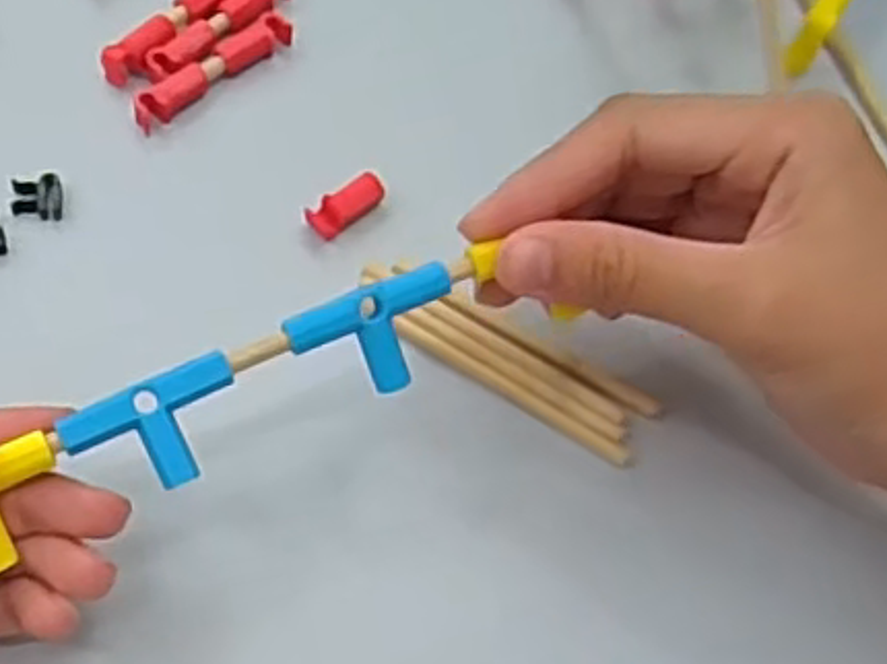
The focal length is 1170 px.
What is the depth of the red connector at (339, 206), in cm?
34.7
